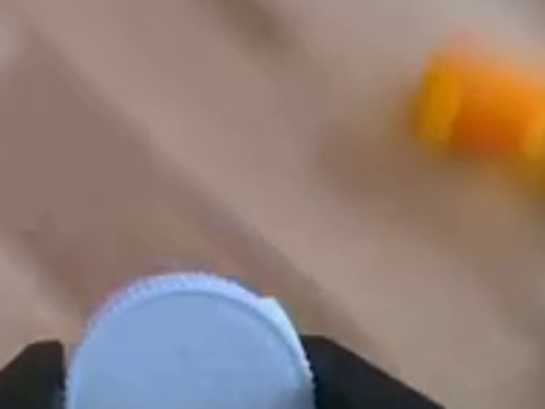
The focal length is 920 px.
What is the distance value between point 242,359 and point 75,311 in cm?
12.4

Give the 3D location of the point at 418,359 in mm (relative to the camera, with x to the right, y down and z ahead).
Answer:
(34, 37, 231)

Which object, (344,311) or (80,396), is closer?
(80,396)

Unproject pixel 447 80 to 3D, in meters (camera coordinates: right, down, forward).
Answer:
(0.039, -0.029, 0.227)

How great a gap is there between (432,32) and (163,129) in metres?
0.072

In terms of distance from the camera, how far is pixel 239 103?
0.740 ft

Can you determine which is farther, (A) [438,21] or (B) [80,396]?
(A) [438,21]

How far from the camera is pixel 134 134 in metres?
0.218

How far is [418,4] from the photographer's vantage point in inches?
9.44

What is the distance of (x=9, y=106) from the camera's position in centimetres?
21.1

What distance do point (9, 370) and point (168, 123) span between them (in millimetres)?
133

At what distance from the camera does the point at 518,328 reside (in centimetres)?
23.8

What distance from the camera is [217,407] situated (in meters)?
0.093

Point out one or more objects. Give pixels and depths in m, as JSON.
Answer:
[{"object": "white-capped bottle", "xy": [188, 407], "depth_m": 0.093}]

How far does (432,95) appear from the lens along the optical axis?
22.7cm

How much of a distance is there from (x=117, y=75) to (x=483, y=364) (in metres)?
0.113

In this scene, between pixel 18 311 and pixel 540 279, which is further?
pixel 540 279

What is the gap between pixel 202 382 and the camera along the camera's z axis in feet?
0.305
